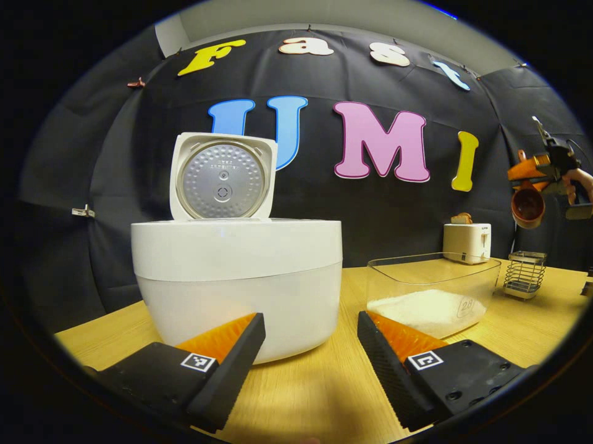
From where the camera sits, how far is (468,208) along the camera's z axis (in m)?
0.618

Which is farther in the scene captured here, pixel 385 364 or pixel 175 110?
pixel 175 110

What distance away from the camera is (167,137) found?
541 mm

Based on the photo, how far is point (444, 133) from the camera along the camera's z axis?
550 mm

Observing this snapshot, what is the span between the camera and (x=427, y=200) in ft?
2.034

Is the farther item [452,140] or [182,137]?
[452,140]

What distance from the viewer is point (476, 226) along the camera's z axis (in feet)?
1.651

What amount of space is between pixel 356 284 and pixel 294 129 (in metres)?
0.559

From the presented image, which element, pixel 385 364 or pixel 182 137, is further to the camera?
pixel 182 137

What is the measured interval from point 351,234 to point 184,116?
76.7 cm

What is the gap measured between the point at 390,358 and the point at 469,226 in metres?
0.743

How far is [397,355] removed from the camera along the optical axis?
0.227ft

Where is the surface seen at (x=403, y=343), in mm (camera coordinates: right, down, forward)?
(59, 78, 80)

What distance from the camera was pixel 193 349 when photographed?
0.251ft

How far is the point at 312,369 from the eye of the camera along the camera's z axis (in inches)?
6.70

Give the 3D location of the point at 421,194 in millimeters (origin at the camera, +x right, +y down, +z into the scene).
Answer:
(453, -120, 615)

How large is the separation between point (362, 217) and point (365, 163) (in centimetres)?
20.8
